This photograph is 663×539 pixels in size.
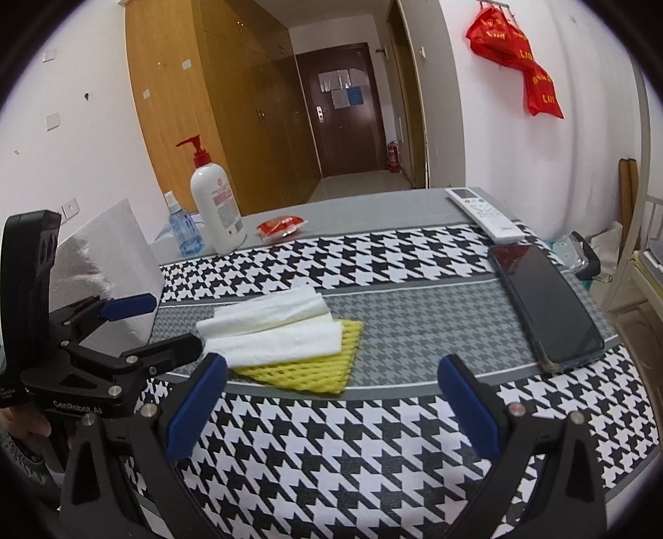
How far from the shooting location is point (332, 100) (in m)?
2.955

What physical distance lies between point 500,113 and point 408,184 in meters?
2.030

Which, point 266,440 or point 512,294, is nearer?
point 266,440

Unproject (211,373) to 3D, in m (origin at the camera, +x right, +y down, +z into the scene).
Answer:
(-0.051, 0.038, 0.093)

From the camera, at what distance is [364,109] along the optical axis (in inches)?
118.10

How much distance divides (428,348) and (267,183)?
193.2cm

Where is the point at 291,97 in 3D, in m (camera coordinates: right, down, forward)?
(-0.487, -2.231, 2.444)

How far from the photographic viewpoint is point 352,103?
296.1cm

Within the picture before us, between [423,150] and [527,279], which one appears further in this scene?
[423,150]

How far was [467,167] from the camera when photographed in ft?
3.386

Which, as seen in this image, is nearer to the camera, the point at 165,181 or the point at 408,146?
the point at 165,181

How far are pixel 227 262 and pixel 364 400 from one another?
0.974 feet

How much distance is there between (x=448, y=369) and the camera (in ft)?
0.320

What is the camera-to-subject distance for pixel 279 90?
2052 mm

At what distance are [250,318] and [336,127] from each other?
12.384 ft

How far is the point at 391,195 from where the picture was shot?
45.5 cm

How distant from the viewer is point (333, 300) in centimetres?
24.8

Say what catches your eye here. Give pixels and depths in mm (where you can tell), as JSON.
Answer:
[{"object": "white foam block", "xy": [112, 244]}, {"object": "white remote", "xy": [480, 211], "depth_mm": 303}, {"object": "yellow foam net", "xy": [314, 365]}, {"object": "dark phone", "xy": [546, 302], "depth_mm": 166}]
